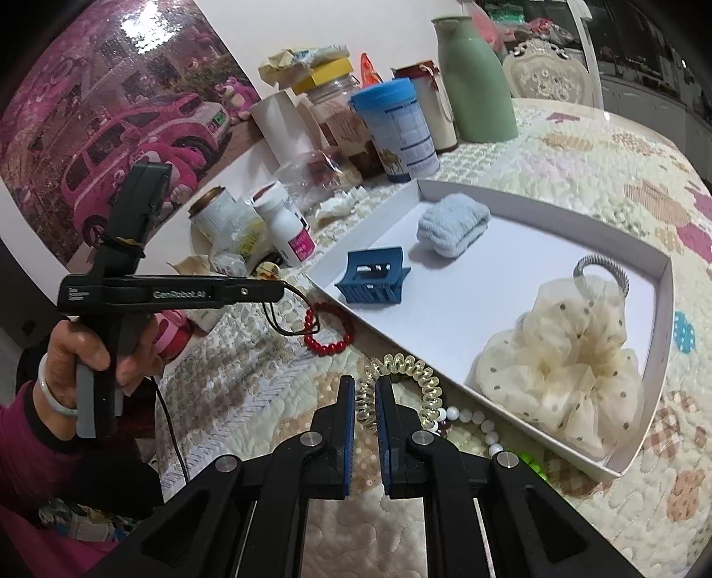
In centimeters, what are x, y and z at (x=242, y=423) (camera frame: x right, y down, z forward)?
(-12.2, 11.4, 25.5)

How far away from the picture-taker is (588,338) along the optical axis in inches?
5.19

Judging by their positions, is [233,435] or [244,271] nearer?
[233,435]

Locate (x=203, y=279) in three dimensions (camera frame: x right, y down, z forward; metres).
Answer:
(-0.098, -0.023, 0.152)

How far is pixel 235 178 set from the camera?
457 millimetres

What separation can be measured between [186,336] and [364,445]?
0.370 meters

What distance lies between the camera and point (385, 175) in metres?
0.472

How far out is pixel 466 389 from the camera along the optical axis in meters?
0.162

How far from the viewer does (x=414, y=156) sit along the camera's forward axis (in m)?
0.382

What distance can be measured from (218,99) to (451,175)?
18.06 inches

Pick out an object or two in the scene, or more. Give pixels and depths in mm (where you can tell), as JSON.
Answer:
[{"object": "cream dotted scrunchie", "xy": [565, 365], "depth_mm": 139}, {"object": "white tray", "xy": [460, 319], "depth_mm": 225}, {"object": "clear spiral hair tie", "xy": [410, 378]}, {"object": "red bead bracelet", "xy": [329, 331]}, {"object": "green jug", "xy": [474, 76]}]

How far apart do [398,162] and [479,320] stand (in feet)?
1.023

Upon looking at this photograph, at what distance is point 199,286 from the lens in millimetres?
151

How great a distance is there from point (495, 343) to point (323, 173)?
40.5 centimetres

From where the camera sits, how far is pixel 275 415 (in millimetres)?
246

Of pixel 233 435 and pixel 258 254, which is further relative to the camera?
pixel 258 254

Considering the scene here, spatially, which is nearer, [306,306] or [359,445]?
[359,445]

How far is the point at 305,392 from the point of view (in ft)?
0.815
